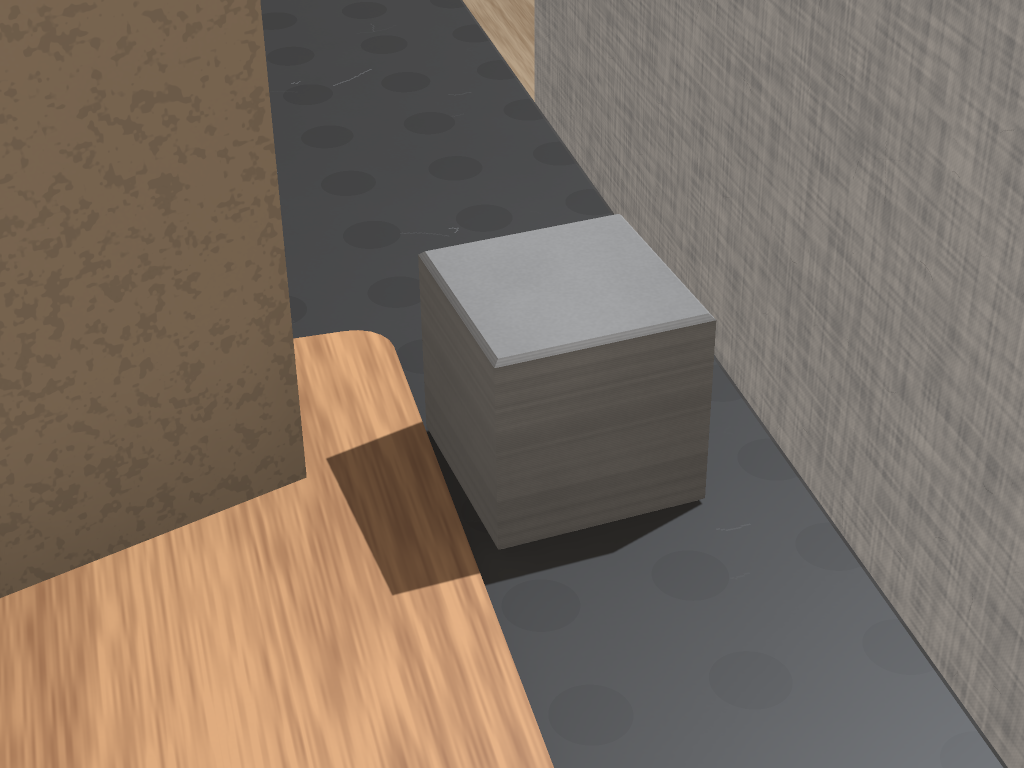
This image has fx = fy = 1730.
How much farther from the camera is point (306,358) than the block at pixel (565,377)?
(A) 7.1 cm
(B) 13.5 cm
A
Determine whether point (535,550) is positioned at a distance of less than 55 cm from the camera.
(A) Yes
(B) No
A
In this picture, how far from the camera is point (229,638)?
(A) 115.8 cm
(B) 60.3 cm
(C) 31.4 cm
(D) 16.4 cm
C
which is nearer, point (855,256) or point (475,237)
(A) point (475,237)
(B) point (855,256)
A
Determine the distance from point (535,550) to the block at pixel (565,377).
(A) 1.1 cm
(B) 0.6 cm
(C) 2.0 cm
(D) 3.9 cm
D
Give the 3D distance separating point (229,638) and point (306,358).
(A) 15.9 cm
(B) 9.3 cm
B
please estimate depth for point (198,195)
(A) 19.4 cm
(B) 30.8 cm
B
